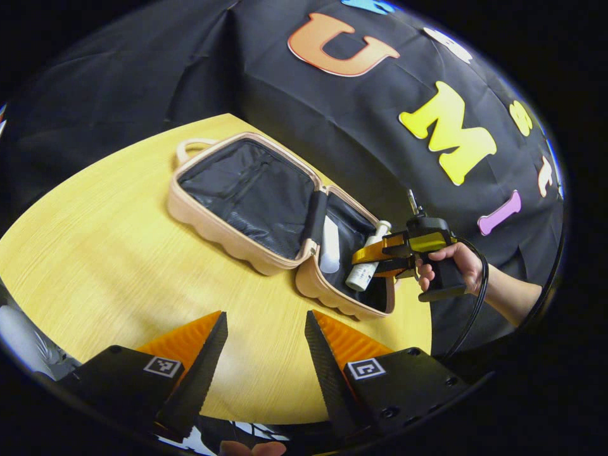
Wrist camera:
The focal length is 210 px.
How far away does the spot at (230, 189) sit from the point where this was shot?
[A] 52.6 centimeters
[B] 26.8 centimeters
B
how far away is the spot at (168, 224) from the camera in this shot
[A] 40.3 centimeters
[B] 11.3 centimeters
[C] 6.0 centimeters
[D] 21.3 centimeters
D
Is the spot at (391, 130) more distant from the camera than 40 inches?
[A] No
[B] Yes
A
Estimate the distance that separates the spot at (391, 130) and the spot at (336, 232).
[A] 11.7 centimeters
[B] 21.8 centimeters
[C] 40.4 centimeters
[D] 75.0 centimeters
C
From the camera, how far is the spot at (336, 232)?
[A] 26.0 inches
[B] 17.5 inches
B
